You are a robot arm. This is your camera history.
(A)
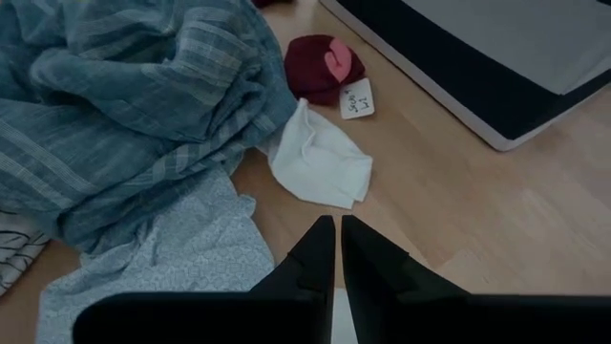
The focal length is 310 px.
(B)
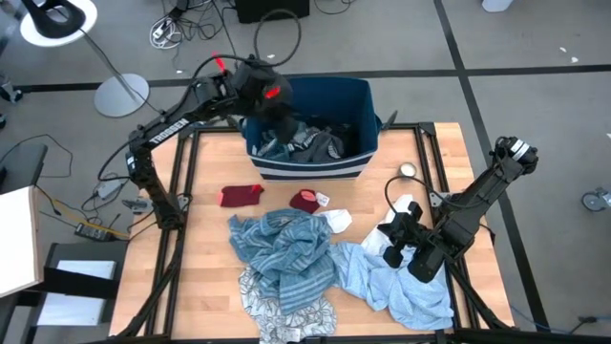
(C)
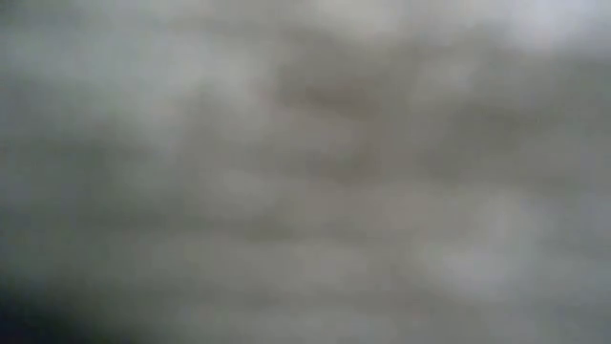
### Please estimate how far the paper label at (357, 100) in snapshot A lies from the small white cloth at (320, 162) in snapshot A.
9.6 centimetres

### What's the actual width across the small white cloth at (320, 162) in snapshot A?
9.5 centimetres

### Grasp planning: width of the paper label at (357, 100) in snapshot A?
3.6 centimetres

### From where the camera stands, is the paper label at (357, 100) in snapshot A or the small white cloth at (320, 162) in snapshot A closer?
The small white cloth

